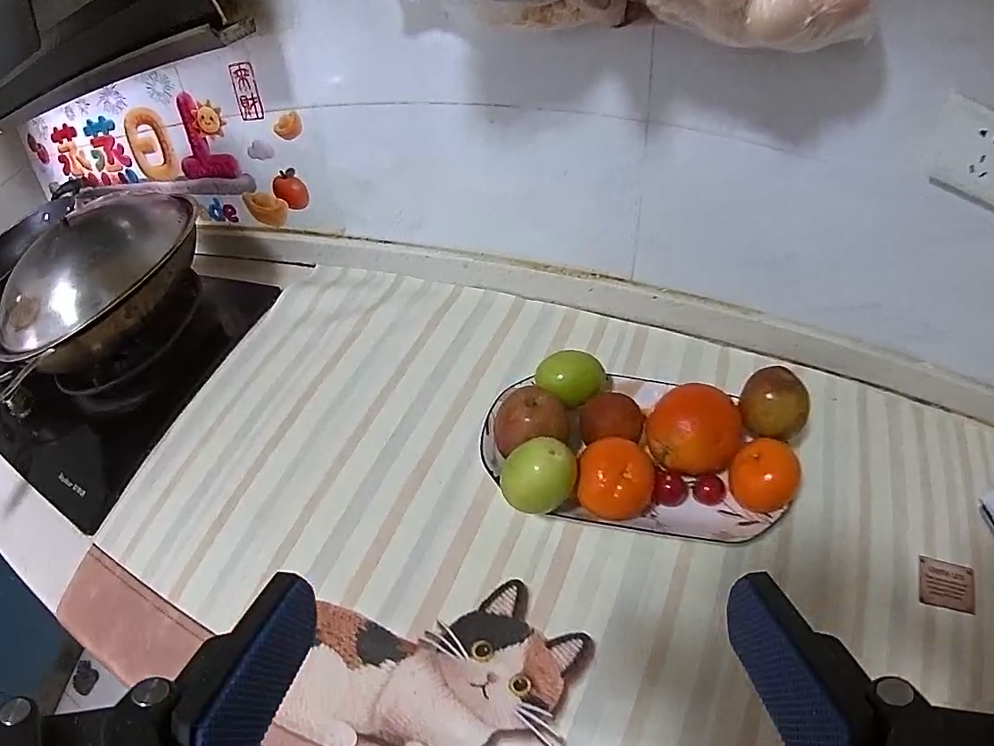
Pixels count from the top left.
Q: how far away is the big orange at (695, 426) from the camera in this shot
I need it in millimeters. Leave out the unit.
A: 420
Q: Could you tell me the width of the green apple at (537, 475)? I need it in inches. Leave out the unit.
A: 2.2
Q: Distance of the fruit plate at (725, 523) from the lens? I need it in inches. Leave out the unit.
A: 16.9
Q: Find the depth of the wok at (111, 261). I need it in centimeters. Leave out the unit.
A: 46.4
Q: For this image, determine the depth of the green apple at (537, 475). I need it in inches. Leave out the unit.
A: 15.4
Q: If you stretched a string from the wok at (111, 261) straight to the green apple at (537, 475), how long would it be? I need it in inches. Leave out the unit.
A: 20.3
